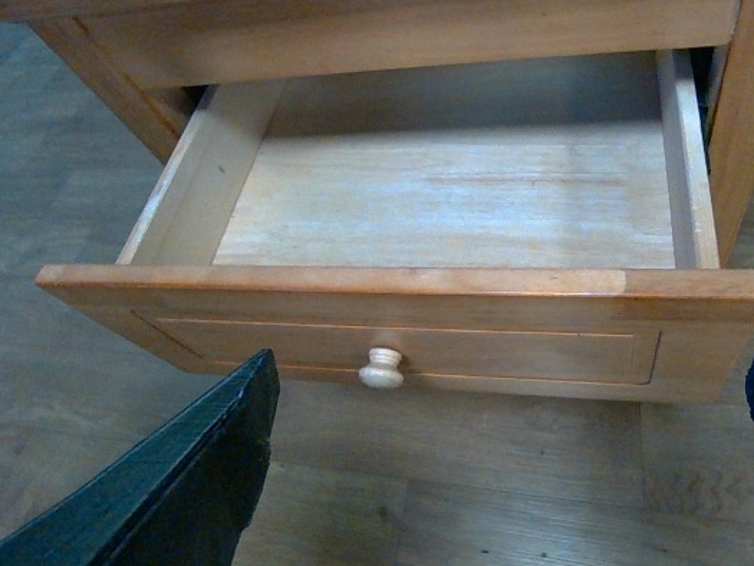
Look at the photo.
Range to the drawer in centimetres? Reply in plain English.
That's 30.3 centimetres.
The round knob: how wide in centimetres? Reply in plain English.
My estimate is 2.0 centimetres.
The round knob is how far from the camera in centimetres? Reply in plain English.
I'd say 31.2 centimetres.
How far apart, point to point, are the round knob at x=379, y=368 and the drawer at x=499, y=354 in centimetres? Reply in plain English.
roughly 6.6 centimetres
